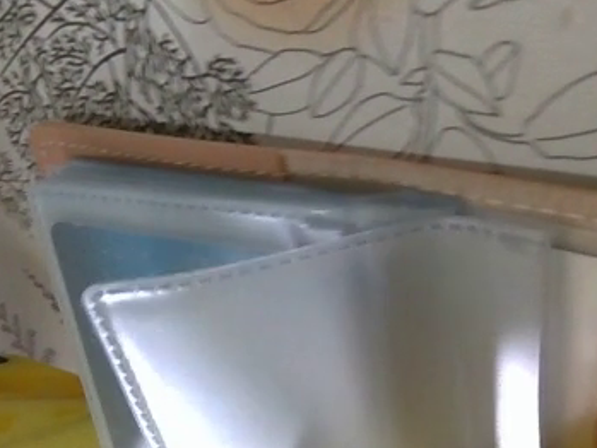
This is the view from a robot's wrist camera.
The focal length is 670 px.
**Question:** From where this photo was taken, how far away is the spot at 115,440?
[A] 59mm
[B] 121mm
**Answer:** B

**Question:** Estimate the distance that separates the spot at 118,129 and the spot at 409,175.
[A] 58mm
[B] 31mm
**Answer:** A

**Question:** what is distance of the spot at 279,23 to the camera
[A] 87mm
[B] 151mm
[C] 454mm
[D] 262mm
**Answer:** A

